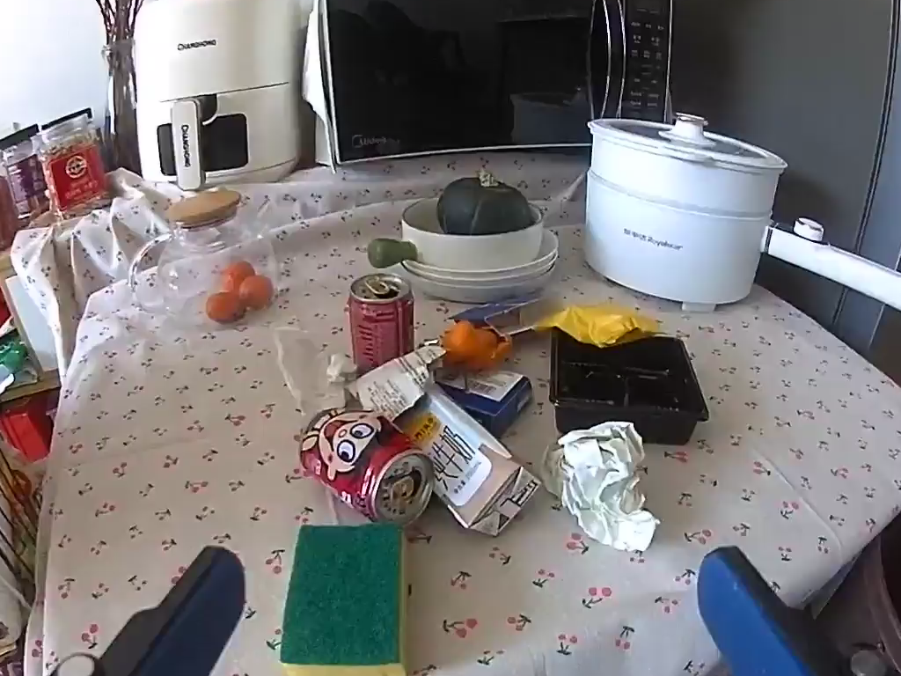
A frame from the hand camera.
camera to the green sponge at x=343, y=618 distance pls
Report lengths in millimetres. 248 mm
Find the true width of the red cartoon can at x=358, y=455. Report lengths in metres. 0.053 m
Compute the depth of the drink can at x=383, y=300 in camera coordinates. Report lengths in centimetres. 40.1 cm
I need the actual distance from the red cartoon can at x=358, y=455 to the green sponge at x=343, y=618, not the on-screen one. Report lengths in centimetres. 9.5 cm
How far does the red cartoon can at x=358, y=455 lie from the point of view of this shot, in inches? 12.0 in
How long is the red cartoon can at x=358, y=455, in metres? 0.092 m
